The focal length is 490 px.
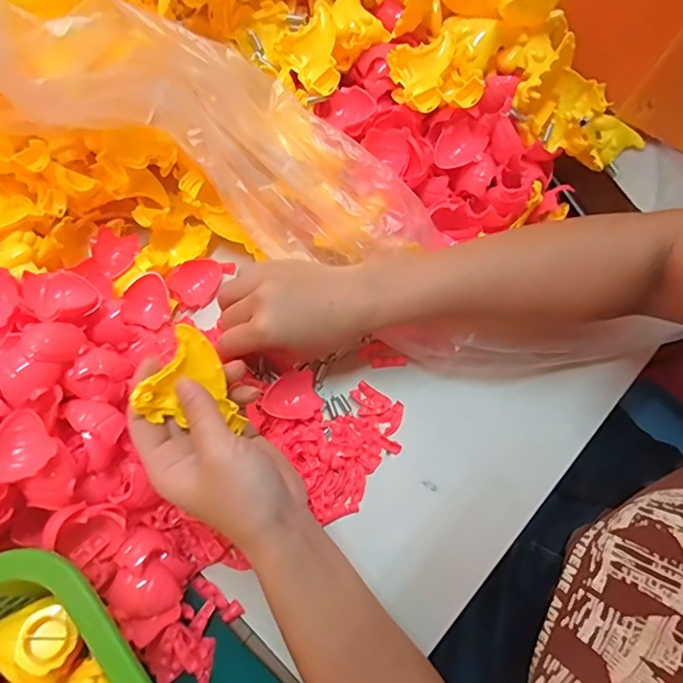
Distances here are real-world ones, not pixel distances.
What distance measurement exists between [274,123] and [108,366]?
0.21m

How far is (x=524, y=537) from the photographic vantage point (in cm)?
42.2

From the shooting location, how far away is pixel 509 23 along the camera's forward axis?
39.0cm

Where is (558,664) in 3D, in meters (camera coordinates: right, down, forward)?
(0.131, 0.196, 0.294)

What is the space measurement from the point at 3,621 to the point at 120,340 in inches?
7.59

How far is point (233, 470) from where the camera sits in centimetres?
26.8

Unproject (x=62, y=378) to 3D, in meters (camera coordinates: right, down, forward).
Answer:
(-0.187, 0.025, 0.326)

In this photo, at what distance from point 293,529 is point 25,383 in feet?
0.62

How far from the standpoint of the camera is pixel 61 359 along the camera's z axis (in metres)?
0.32

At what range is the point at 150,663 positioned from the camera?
336mm

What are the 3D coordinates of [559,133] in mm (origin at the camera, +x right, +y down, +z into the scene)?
(191, -182, 426)

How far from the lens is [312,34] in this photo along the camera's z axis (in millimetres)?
411

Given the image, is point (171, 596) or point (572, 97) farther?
point (572, 97)

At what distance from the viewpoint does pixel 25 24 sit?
0.29 metres

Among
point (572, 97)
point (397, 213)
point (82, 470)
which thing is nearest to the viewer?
point (82, 470)

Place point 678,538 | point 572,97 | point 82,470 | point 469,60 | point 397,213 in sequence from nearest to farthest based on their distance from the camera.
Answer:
1. point 678,538
2. point 82,470
3. point 397,213
4. point 469,60
5. point 572,97

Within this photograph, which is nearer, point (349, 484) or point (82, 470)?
point (82, 470)

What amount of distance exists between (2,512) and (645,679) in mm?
384

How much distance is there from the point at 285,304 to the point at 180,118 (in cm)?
17.1

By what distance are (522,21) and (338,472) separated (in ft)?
1.28

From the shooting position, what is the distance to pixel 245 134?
1.212ft

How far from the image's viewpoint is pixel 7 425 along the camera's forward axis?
1.012ft
